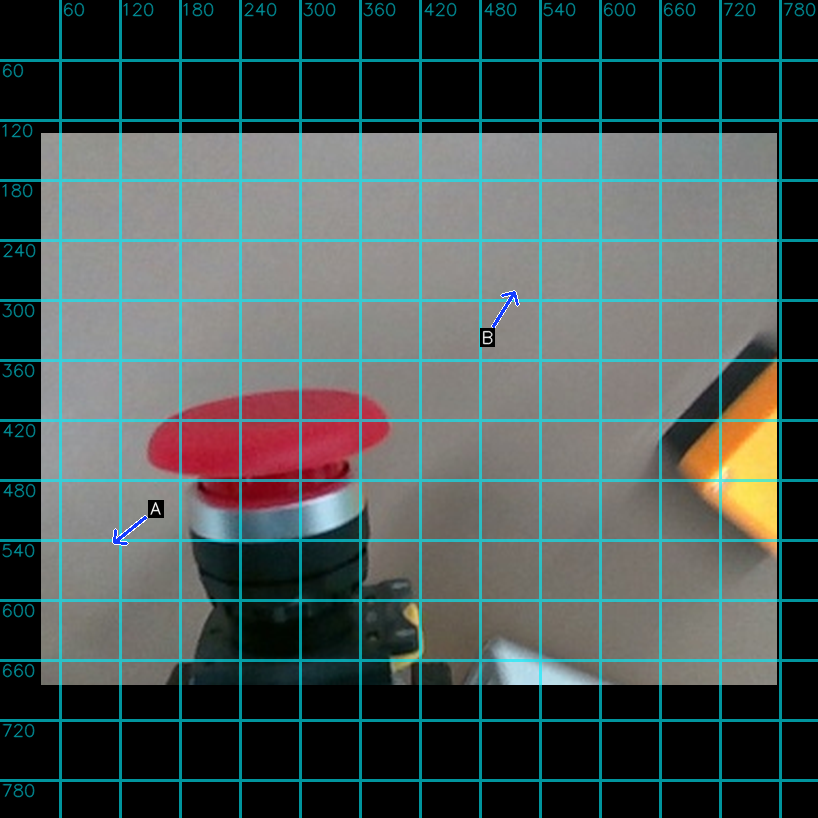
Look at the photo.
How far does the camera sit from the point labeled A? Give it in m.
0.435m

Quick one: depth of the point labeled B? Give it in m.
0.404m

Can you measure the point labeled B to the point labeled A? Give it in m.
0.247m

